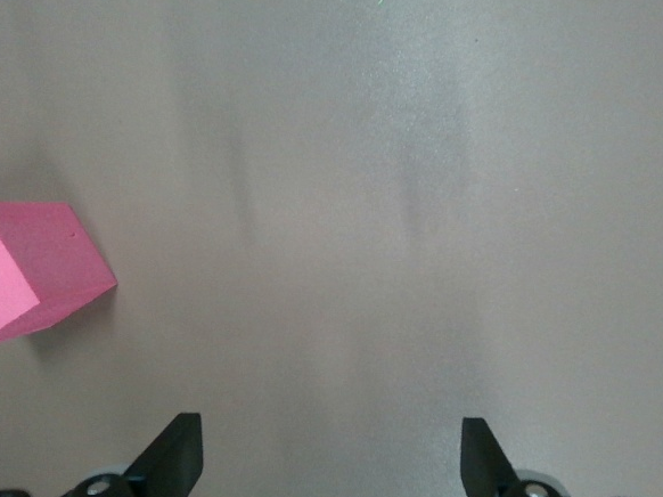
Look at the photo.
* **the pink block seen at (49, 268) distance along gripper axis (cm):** 7.8
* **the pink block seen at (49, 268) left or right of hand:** left
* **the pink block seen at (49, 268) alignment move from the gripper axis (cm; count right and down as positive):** [-15.8, -5.8]
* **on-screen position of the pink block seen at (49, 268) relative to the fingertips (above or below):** above
